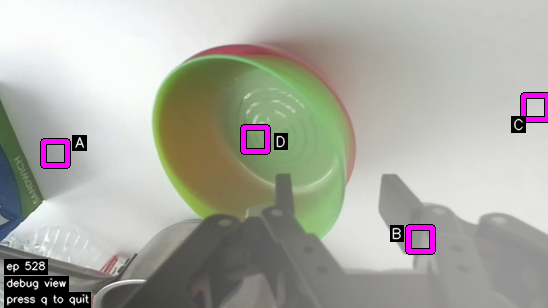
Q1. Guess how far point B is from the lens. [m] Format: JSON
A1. {"answer_m": 0.127}

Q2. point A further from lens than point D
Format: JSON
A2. {"answer": true}

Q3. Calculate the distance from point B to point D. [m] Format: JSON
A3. {"answer_m": 0.136}

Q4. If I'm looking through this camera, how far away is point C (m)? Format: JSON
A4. {"answer_m": 0.195}

